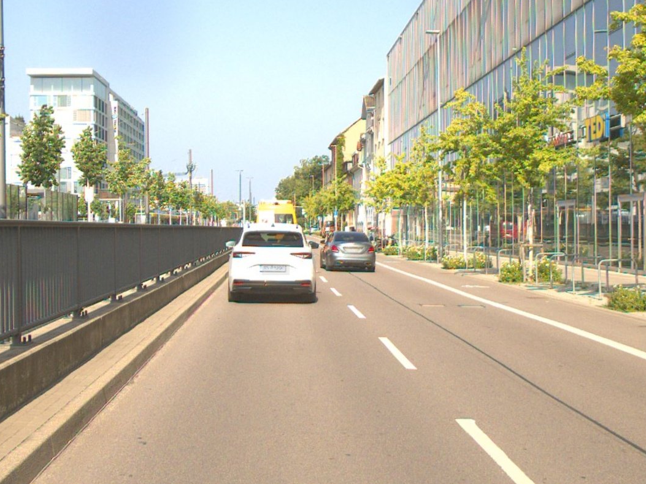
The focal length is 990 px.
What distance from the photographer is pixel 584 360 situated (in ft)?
39.8

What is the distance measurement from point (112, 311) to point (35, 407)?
438cm

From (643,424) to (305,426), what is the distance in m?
2.80

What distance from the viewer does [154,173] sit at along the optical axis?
69.2 metres

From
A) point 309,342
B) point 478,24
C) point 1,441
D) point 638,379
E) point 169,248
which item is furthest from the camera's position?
point 478,24

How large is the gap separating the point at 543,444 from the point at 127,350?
5.37 metres

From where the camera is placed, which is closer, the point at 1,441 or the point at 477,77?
the point at 1,441

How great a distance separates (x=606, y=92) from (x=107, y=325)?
1312 cm

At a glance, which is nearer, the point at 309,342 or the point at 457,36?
the point at 309,342

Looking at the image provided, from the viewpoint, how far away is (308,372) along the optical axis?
10.6 m

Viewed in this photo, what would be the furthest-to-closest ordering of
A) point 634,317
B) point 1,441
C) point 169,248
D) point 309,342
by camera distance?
point 169,248, point 634,317, point 309,342, point 1,441

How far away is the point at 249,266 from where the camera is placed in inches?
764

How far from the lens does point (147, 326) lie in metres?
13.7

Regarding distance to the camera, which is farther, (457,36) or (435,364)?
(457,36)

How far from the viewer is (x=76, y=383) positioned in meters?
8.65

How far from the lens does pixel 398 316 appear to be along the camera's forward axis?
1755 centimetres

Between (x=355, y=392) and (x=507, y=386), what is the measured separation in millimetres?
1605

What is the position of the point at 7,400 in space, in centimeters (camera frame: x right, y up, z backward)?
(-223, -107, -696)

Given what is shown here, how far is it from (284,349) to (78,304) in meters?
3.07

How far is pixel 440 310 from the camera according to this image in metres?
19.2

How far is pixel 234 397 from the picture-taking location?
29.7ft

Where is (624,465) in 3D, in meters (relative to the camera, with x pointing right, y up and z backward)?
(2.02, -1.43, -6.74)

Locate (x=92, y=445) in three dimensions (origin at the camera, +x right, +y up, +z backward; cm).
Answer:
(-163, -138, -702)
